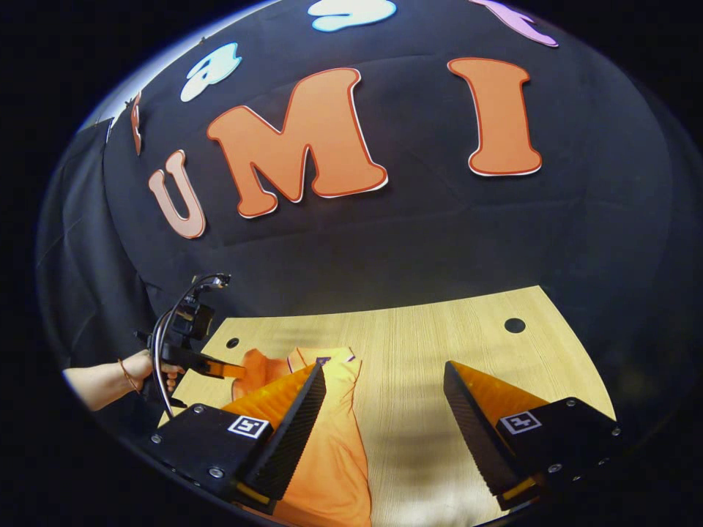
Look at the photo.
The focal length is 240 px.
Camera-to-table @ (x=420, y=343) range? around 48.8 centimeters
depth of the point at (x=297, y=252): around 57.2 centimeters
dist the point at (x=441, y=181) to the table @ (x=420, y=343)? around 39.7 centimeters
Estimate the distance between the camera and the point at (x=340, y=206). around 46.9 centimeters
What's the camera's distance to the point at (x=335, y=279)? around 60.8 centimeters
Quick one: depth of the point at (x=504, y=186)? around 35.8 centimeters
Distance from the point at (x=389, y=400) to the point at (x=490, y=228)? around 44.6 centimeters
